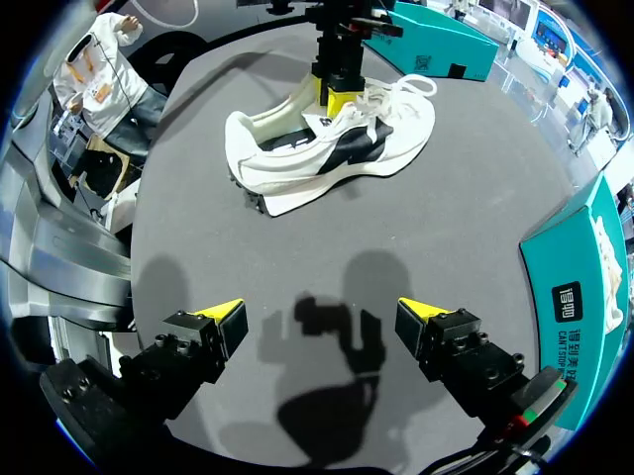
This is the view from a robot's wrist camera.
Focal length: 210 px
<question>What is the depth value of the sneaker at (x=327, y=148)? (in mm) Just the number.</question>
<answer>192</answer>
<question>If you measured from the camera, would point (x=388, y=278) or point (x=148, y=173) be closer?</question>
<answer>point (x=388, y=278)</answer>
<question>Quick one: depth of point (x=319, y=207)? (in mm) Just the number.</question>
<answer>256</answer>
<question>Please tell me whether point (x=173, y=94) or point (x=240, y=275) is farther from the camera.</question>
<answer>point (x=173, y=94)</answer>
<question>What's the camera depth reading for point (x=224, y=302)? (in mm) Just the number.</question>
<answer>224</answer>
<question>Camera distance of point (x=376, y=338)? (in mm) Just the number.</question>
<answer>197</answer>
